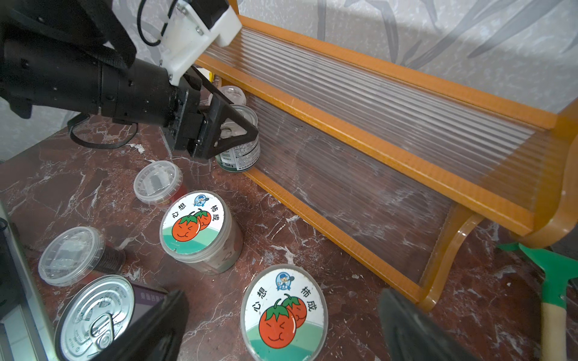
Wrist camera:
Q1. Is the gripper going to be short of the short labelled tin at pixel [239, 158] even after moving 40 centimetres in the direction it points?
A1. No

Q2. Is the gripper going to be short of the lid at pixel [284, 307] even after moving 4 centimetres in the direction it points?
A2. Yes

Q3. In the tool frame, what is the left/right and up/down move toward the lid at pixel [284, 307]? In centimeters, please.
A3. 0.0 to the right, 10.1 down

